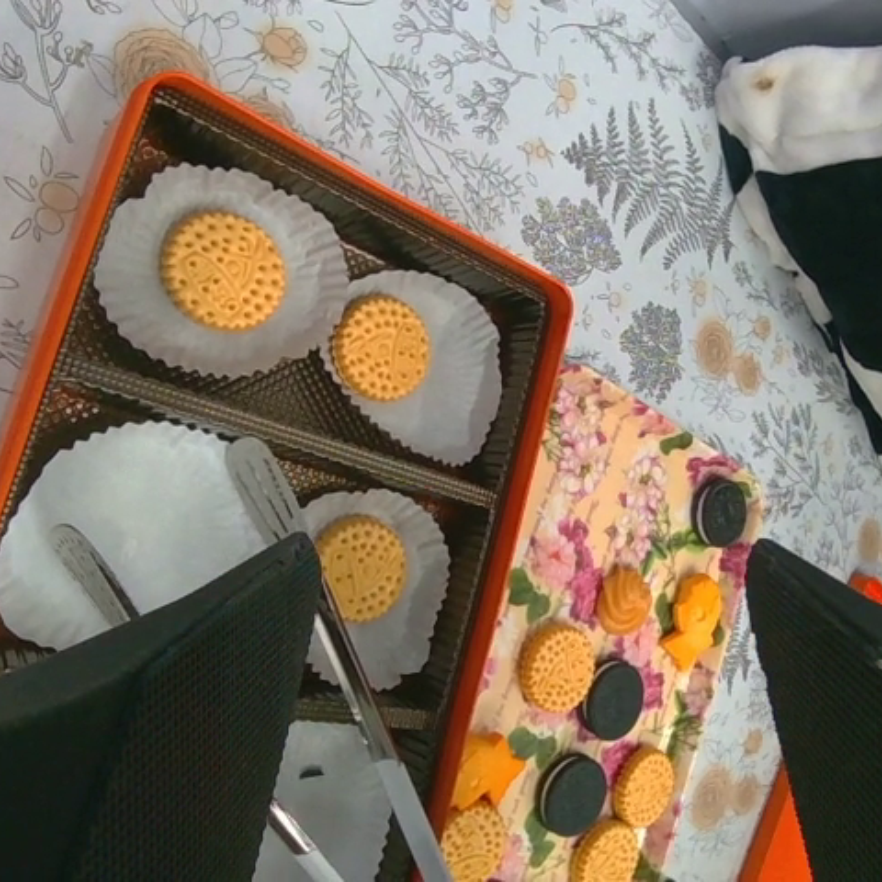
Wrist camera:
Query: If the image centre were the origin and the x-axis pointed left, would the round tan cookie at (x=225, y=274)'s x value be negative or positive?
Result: Positive.
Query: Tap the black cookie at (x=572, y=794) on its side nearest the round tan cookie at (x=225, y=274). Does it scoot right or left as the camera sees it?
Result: Right.
